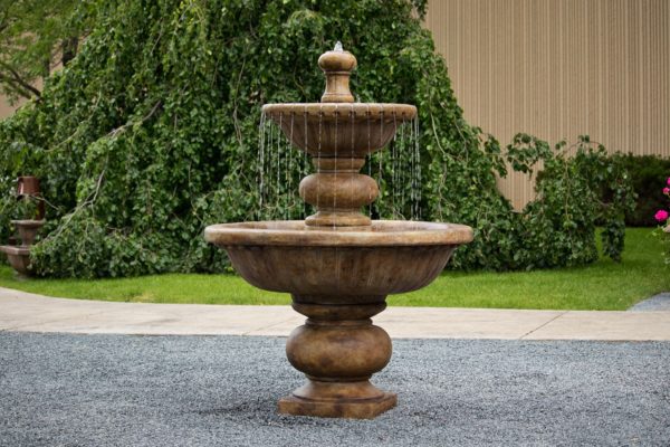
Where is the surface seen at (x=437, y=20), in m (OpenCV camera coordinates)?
(1.73, -3.43, 20.25)

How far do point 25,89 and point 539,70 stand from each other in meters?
9.17

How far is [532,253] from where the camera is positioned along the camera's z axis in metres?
13.1

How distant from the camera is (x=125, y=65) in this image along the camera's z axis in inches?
541

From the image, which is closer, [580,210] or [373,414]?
[373,414]

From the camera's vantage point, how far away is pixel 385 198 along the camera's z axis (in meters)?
13.0

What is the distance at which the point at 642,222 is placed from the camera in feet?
62.4

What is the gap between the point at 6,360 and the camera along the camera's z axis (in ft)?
26.3

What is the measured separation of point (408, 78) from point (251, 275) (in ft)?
24.6

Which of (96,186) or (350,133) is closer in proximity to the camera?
(350,133)

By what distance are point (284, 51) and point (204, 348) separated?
528cm

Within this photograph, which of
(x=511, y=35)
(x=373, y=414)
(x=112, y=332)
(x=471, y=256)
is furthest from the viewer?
(x=511, y=35)

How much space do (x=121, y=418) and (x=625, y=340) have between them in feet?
12.8

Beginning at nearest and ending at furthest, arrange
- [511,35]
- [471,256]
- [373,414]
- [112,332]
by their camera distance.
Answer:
[373,414] < [112,332] < [471,256] < [511,35]

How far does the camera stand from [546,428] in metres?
5.80

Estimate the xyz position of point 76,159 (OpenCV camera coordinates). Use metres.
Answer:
(-2.97, -0.74, 13.78)

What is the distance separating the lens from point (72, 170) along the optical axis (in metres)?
13.8

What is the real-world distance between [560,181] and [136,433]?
26.8 feet

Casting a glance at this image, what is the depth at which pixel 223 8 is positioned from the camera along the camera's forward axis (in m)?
13.0

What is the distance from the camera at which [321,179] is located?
252 inches

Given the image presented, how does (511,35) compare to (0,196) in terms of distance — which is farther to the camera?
(511,35)

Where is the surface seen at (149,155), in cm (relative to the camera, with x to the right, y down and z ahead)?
(-207, -75, 1332)

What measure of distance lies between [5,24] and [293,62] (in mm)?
8889
